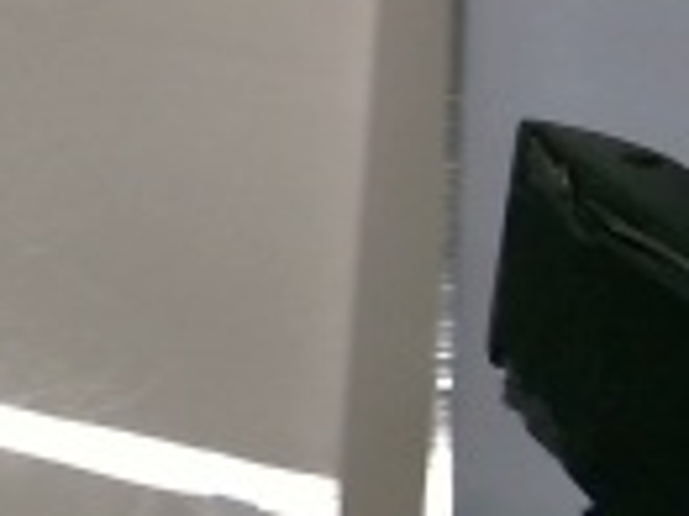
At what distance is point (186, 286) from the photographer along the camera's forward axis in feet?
0.509

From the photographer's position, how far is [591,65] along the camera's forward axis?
0.183m

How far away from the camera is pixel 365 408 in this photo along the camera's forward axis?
0.151 meters

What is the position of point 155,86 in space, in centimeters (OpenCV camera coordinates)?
(-2.8, -2.5, 16.7)

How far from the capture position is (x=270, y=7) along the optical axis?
17.7cm

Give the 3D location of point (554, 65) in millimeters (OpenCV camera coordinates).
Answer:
(30, -29, 182)

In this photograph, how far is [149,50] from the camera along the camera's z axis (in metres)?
0.170

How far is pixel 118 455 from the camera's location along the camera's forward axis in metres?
0.144

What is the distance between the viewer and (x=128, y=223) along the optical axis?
0.157 metres

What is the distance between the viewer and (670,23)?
18.9 centimetres

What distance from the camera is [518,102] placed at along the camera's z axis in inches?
7.01
